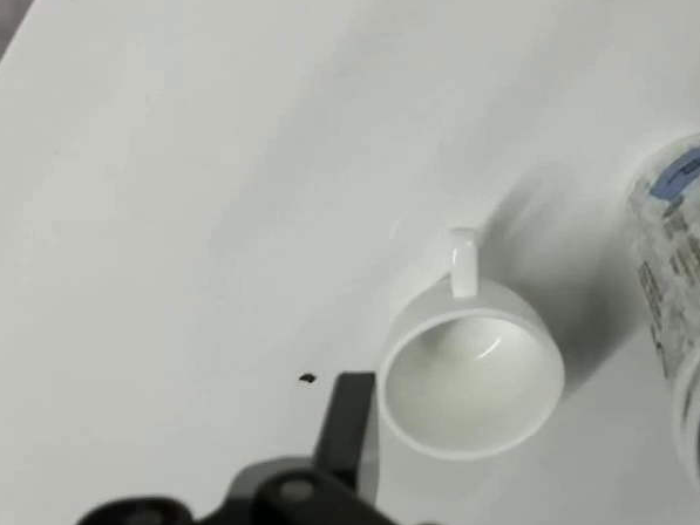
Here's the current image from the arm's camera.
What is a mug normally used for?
Drinking hot drinks
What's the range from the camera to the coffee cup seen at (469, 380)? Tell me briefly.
Somewhere near 12.6 inches.
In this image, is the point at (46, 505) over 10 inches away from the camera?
yes
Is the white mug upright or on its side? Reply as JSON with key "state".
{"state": "upright"}
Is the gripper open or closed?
I can't tell for sure, because only part of the gripper is in view.
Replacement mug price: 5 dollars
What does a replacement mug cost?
5 dollars
